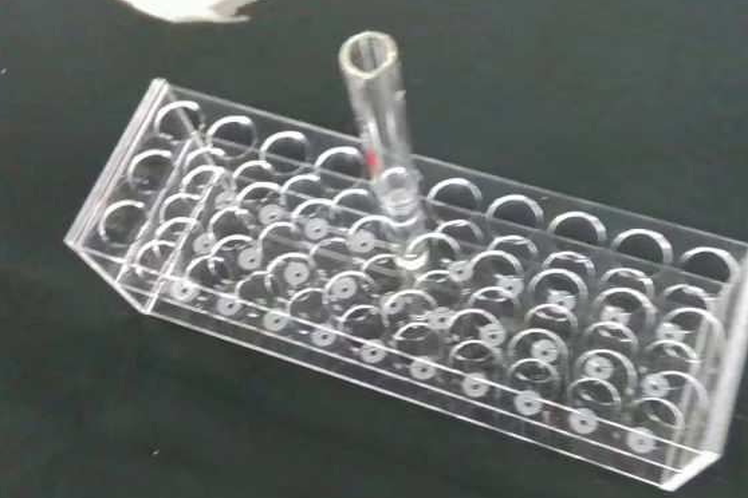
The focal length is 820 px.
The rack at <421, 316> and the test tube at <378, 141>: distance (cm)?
11.4 cm
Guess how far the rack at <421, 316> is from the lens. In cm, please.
36.7 cm
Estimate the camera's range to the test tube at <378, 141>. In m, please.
0.270 m
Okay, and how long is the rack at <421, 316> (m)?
0.249 m
